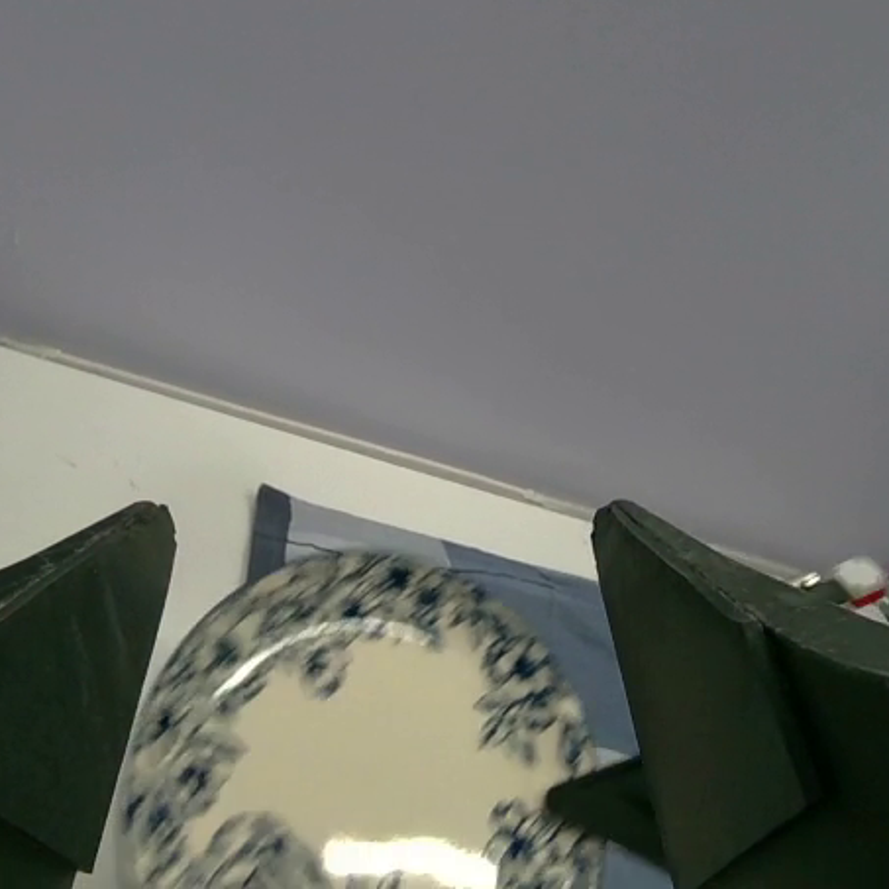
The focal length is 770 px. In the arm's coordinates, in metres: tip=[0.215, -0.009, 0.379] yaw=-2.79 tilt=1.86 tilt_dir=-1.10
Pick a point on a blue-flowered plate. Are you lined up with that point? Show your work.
Blue-flowered plate: pixel (358, 727)
Where the gripper would land if it went straight down: below the image
Offset right in the image ≈ 0.060 m
Offset up in the image ≈ 0.106 m
Image right, in the arm's axes = (cos(yaw), sin(yaw)) = (cos(-2.79), sin(-2.79)) = (-0.939, -0.344)
Image up, in the arm's axes = (-sin(yaw), cos(yaw)) = (0.344, -0.939)
Move = offset right * image right + offset up * image up = 0.060 * (-0.939, -0.344) + 0.106 * (0.344, -0.939) = (-0.020, -0.120) m
Goal = tip + move = (0.215, -0.009) + (-0.020, -0.120) = (0.195, -0.129) m
Distance to move = sqrt((-0.020)^2 + (-0.120)^2) = 0.122 m
Lined up (within 0.02 m)? 0.122 >= 0.02, so no
